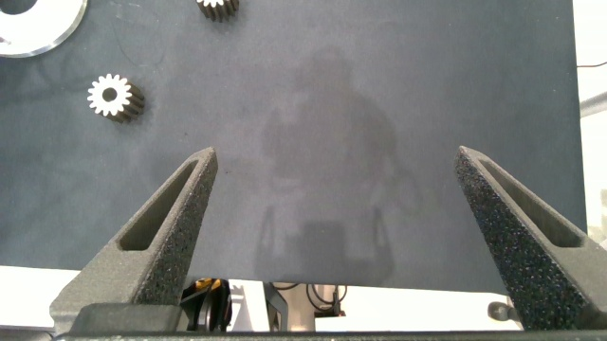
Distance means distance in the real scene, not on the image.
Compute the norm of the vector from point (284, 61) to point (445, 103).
0.173 m
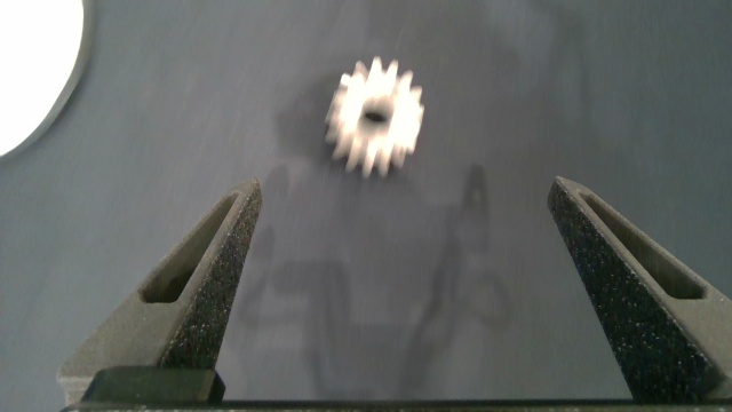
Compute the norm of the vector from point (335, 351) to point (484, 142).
0.148 m
